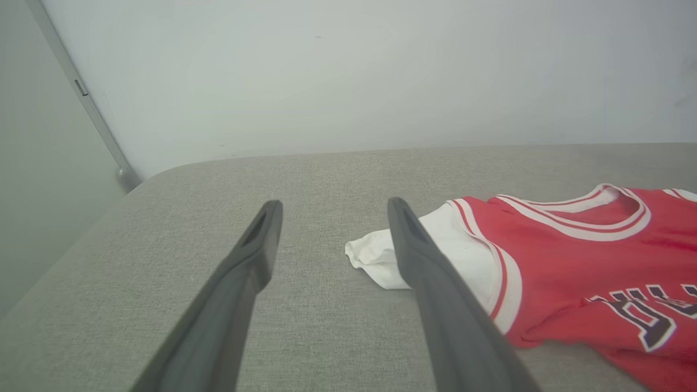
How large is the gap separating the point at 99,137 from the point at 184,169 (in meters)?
0.361

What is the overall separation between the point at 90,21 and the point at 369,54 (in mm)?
565

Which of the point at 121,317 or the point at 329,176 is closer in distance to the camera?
the point at 121,317

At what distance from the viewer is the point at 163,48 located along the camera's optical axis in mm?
533

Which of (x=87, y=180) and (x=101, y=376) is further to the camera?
(x=87, y=180)

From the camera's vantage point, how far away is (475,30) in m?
0.513

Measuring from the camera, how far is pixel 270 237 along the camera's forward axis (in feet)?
0.285

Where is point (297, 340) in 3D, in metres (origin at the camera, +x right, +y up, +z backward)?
(-0.036, -0.113, -0.194)

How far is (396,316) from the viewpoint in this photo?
0.204m

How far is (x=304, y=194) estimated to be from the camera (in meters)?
0.342

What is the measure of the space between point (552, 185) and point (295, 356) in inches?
13.90

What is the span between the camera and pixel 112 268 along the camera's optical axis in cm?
26.3

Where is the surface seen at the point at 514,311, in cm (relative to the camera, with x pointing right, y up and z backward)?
(11.4, -8.5, -17.7)

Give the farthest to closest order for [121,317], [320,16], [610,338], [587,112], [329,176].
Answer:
1. [587,112]
2. [320,16]
3. [329,176]
4. [121,317]
5. [610,338]

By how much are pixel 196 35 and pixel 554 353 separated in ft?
2.300

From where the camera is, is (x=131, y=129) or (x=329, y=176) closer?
(x=329, y=176)

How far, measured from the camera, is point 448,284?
0.219ft

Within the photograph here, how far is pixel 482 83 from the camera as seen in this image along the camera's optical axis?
0.567m

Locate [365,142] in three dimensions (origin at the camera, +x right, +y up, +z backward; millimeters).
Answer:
(47, 108, -650)

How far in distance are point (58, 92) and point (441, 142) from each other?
2.739 ft

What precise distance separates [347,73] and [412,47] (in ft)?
0.462

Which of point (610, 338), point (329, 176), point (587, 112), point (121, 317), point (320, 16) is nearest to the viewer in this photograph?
point (610, 338)

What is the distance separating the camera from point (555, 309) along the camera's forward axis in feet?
0.589
